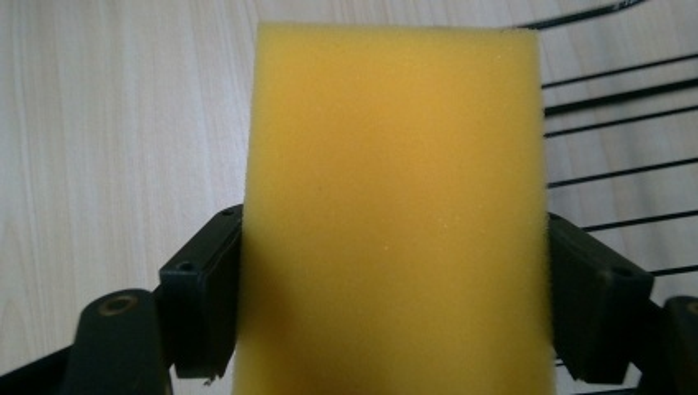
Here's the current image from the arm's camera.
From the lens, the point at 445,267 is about 0.07 metres away.
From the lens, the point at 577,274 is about 0.07 metres away.
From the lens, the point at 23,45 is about 0.21 metres away.
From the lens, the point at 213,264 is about 0.07 metres away.
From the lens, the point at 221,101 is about 0.19 metres away.
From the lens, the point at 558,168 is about 0.16 metres away.
